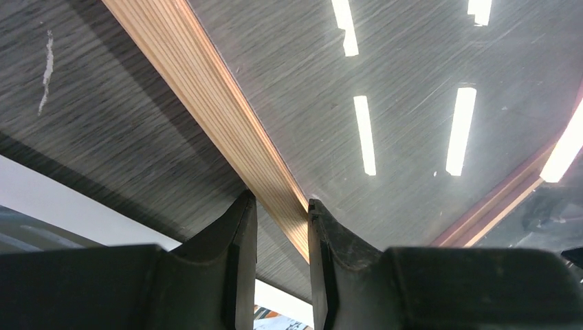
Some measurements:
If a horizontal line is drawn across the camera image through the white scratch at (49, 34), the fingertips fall below it.
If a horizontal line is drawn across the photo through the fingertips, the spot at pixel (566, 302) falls below it.
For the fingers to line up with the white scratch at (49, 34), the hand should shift 6.8cm left.
